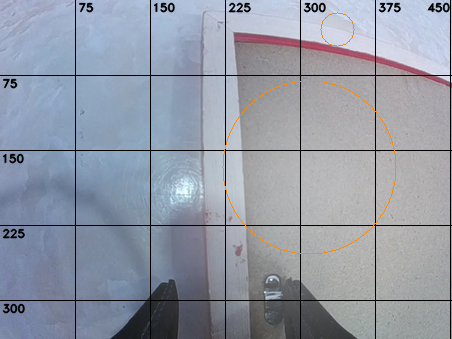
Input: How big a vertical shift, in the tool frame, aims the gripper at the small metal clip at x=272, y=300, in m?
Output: 0.006 metres down.
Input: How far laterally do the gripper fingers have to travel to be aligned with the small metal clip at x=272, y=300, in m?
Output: 0.019 metres to the right, more or less.
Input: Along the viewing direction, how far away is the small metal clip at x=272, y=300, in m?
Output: Around 0.096 metres.
